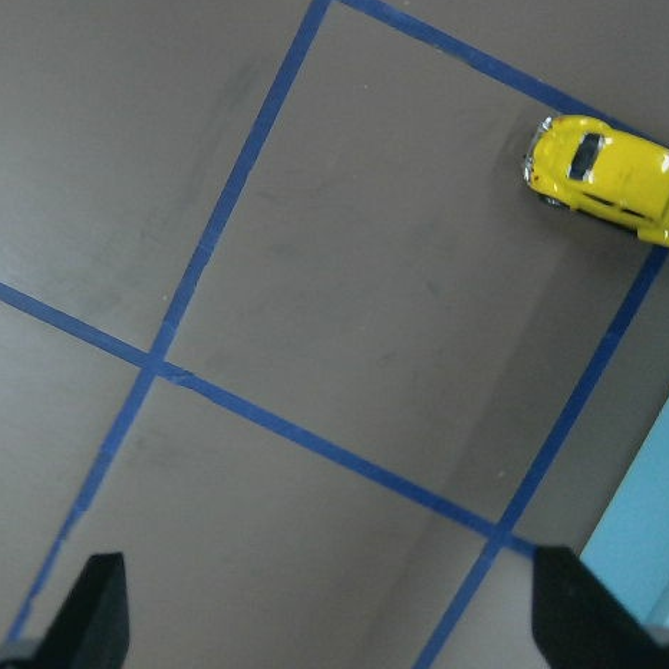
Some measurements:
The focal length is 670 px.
(1) gripper to the car move?? left right up down fwd back
Roughly is fine.
Solution: right 152 millimetres, up 120 millimetres, forward 211 millimetres
